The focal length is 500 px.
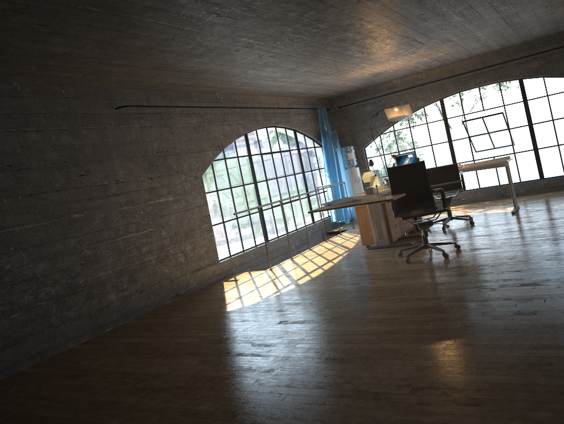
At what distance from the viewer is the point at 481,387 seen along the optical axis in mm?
2468

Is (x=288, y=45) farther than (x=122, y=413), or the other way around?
(x=288, y=45)

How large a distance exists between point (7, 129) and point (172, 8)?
209 cm

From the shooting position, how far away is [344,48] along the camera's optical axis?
588 centimetres

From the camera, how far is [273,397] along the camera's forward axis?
2846 millimetres

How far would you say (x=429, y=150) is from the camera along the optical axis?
2353 centimetres

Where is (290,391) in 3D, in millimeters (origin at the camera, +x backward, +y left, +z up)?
(-2876, -49, -979)

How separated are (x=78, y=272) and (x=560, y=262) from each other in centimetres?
435

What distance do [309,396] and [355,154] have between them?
24.9 feet

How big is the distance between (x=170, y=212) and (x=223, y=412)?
3617mm

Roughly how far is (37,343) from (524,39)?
7.91 m

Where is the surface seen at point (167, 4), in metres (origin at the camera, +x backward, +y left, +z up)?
(-3.44, 0.81, 1.46)

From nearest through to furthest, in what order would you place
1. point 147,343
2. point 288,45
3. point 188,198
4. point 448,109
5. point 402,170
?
point 147,343
point 288,45
point 402,170
point 188,198
point 448,109

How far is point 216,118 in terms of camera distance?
7043mm

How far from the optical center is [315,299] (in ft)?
15.4

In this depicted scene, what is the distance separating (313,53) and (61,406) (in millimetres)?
4366

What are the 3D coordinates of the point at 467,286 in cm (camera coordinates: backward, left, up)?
(-411, -149, -59)

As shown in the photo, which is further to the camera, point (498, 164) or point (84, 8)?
point (498, 164)

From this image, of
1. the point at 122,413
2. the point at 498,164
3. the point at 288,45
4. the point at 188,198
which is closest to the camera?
the point at 122,413

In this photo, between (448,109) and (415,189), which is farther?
(448,109)

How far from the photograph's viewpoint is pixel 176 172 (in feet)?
20.5

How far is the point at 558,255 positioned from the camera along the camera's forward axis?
4.46 meters

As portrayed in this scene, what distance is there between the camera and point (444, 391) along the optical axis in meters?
2.51
